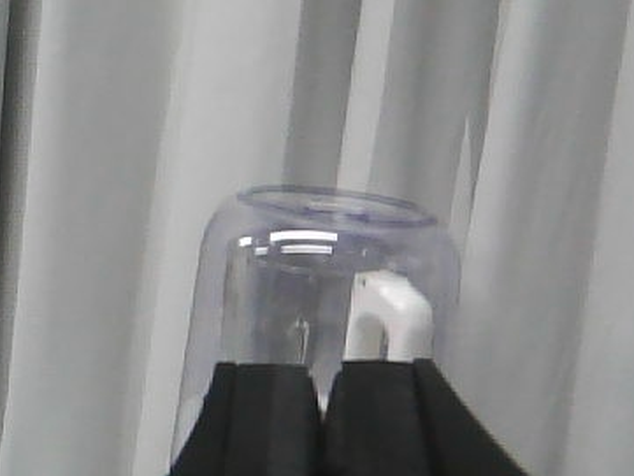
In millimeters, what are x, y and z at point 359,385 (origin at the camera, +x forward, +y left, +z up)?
(106, -5, -18)

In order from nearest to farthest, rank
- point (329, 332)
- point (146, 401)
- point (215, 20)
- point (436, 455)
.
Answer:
point (436, 455) → point (329, 332) → point (215, 20) → point (146, 401)

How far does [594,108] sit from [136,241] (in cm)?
40.8

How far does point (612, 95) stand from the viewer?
0.72 meters

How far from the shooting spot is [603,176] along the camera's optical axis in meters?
0.73

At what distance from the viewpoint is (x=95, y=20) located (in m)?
0.71

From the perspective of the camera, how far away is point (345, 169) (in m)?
0.73

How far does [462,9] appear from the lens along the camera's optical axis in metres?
0.70

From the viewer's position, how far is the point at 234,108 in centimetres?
70.6

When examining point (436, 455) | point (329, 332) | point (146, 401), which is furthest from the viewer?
point (146, 401)

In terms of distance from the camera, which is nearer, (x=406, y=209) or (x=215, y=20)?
(x=406, y=209)

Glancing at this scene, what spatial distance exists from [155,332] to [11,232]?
0.508 ft

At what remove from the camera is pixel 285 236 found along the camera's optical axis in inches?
23.58

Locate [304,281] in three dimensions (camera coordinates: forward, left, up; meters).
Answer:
(0.605, 0.009, -0.031)

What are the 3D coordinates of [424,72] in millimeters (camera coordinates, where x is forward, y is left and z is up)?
(711, -88, 137)

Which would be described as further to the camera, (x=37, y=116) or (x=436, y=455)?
(x=37, y=116)

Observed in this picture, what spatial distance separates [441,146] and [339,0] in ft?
0.49

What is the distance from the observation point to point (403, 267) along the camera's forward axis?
591 mm

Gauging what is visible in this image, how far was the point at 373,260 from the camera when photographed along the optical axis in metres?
0.60

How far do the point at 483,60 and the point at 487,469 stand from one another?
26.18 inches

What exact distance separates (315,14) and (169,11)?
0.423 ft

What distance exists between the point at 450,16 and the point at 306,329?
0.934 ft

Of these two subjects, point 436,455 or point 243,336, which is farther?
point 243,336
